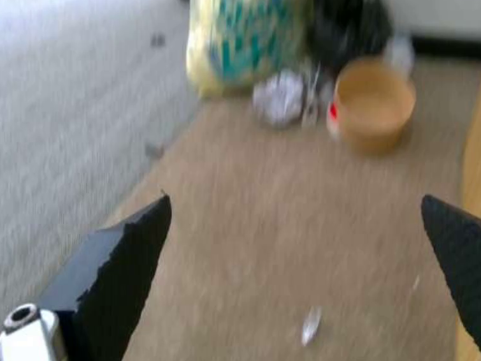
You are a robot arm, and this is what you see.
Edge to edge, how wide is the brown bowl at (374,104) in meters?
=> About 0.141 meters
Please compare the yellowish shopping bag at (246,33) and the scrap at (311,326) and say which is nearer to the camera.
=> The scrap
